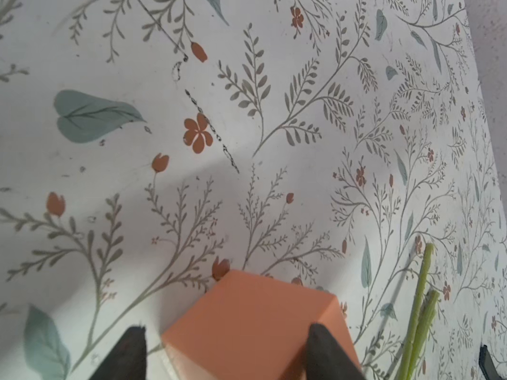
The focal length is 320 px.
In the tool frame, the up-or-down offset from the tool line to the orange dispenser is 11 mm down.
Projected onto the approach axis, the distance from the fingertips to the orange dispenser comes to 7 mm.
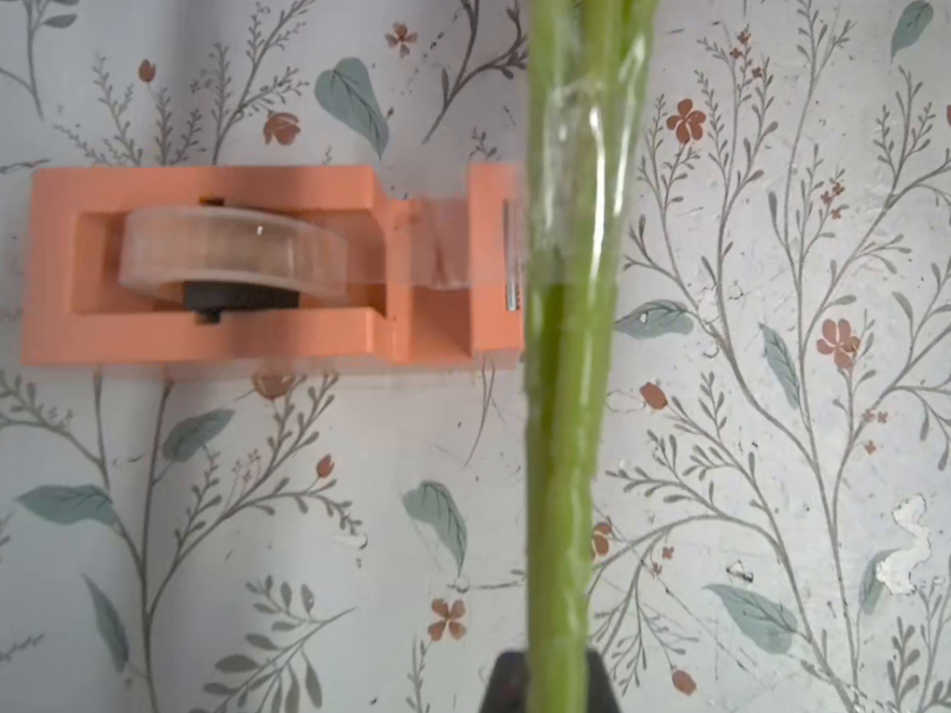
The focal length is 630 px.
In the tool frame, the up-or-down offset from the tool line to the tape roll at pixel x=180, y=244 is 40 mm up.
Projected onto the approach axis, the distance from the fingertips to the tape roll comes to 70 mm.
